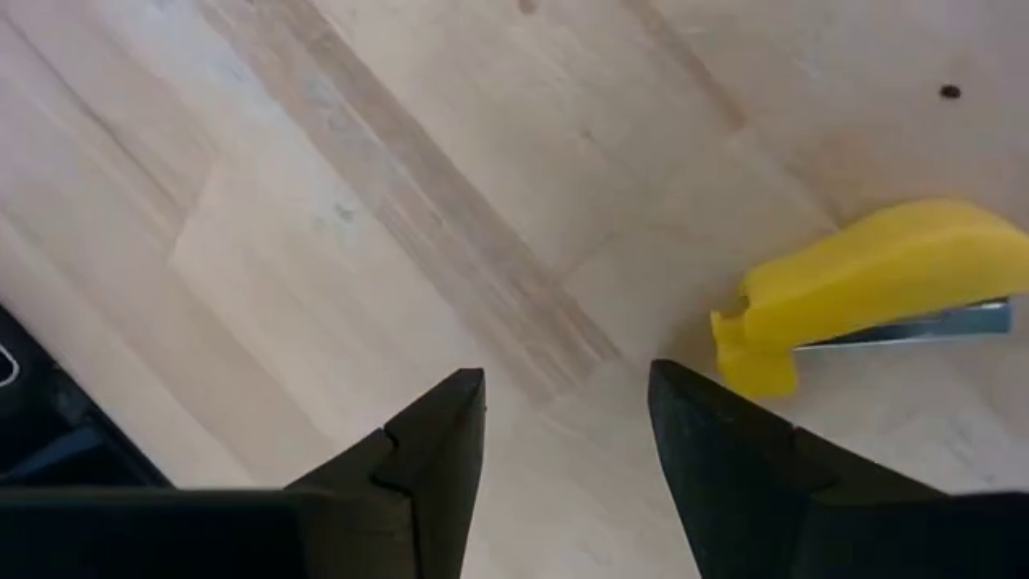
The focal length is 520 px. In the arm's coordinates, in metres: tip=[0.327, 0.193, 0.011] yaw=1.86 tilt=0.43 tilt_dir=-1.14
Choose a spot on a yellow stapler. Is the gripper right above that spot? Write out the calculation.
Yellow stapler: pixel (870, 301)
Spot straight below the gripper: (580, 360)
Offset right in the image ≈ 0.048 m
Offset up in the image ≈ 0.028 m
Image right, in the arm's axes = (cos(yaw), sin(yaw)) = (cos(1.86), sin(1.86)) = (-0.285, 0.958)
Image up, in the arm's axes = (-sin(yaw), cos(yaw)) = (-0.958, -0.285)
Move = offset right × image right + offset up × image up = 0.048 × (-0.285, 0.958) + 0.028 × (-0.958, -0.285) = (-0.041, 0.038) m
Goal = tip + move = (0.327, 0.193) + (-0.041, 0.038) = (0.286, 0.231) m
Length of the move = √((-0.041)² + 0.038²) = 0.056 m
Lined up (within 0.02 m)? 0.056 ≥ 0.02, so no
